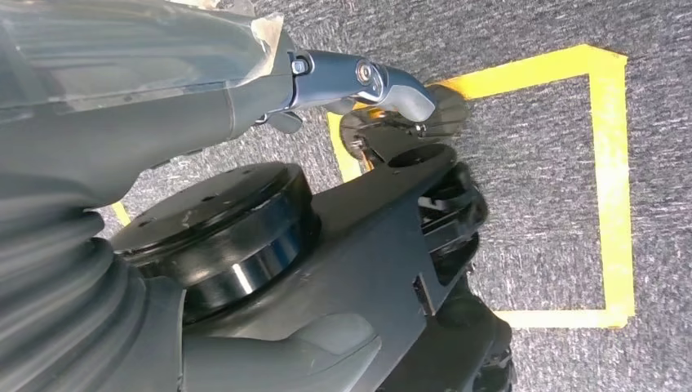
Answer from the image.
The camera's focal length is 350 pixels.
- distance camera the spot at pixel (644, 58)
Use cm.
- 8.9 centimetres.
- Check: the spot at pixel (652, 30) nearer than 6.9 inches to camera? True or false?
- True.
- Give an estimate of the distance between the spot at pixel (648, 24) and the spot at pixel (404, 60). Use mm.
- 61 millimetres.
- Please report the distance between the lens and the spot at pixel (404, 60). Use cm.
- 10.9 centimetres.
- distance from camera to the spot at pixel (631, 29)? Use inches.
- 3.4 inches.
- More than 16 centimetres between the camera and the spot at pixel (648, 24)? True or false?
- False.
